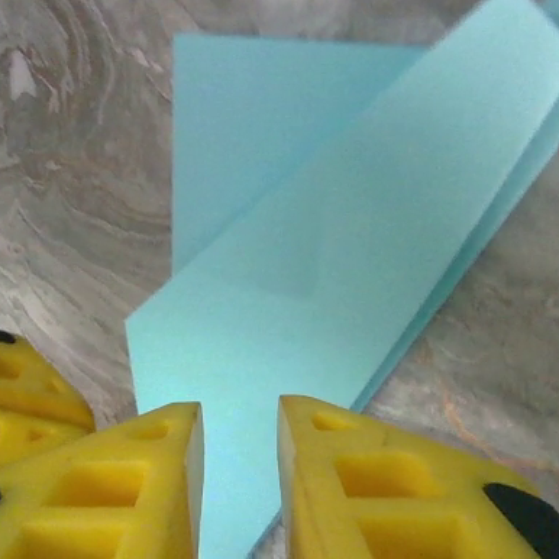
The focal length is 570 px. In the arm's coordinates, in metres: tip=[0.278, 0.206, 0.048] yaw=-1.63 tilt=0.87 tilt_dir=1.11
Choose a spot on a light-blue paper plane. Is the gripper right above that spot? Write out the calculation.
Light-blue paper plane: pixel (346, 174)
Where the gripper would land: (349, 372)
Gap right in the image ~ 0.002 m
Gap up in the image ~ 0.040 m
Image right, in the arm's axes = (cos(yaw), sin(yaw)) = (cos(-1.63), sin(-1.63)) = (-0.059, -0.998)
Image up, in the arm's axes = (-sin(yaw), cos(yaw)) = (0.998, -0.059)
Move = gap right * image right + gap up * image up = 0.002 * (-0.059, -0.998) + 0.040 * (0.998, -0.059) = (0.040, -0.004) m
New position = tip + move = (0.278, 0.206) + (0.040, -0.004) = (0.318, 0.202) m
Distance to move = sqrt(0.040**2 + (-0.004)**2) = 0.040 m
Lined up (within 0.02 m)? 0.040 >= 0.02, so no
